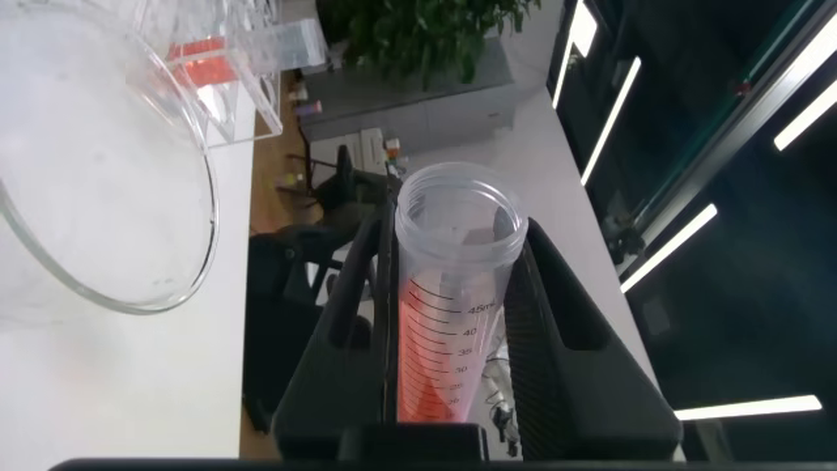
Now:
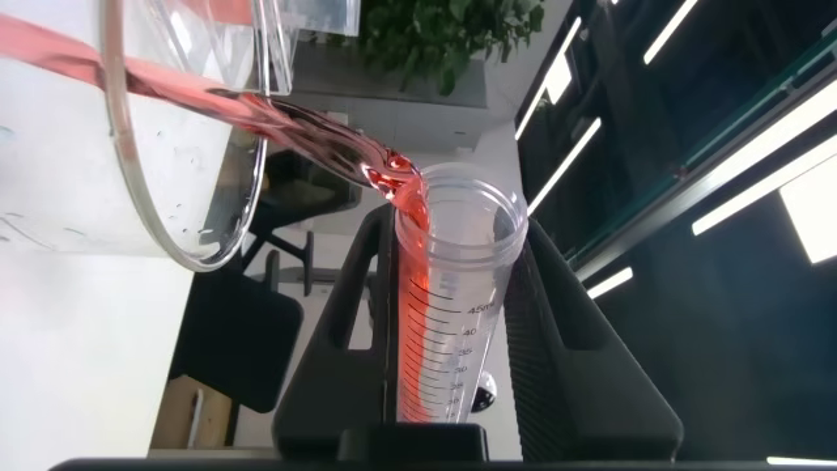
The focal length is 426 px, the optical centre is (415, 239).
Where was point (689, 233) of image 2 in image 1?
[773, 151]
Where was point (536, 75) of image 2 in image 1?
[558, 33]
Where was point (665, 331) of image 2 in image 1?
[770, 262]
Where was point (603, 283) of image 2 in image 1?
[687, 226]
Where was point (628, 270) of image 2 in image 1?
[710, 207]
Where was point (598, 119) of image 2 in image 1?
[636, 59]
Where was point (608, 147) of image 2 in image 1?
[655, 84]
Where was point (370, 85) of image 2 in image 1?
[394, 94]
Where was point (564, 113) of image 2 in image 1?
[598, 63]
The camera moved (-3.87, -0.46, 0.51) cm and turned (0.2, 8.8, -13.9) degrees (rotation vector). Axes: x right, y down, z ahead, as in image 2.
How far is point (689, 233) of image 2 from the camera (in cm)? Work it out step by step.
Same point in image 1: (773, 151)
Lens distortion: small
With the camera's turn undone = (773, 151) rotated by (-0.2, -8.8, 13.9) degrees = (683, 234)
Parallax in x = 683 − 689 = -6 px, too small to triangulate
Depth by eye ≈ 343.9 cm
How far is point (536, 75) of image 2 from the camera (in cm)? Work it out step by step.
Same point in image 1: (558, 33)
Lens distortion: small
With the camera's turn undone = (558, 33) rotated by (-0.2, -8.8, 13.9) degrees = (531, 75)
Parallax in x = 531 − 536 = -5 px, too small to triangulate
Depth by eye ≈ 435.8 cm
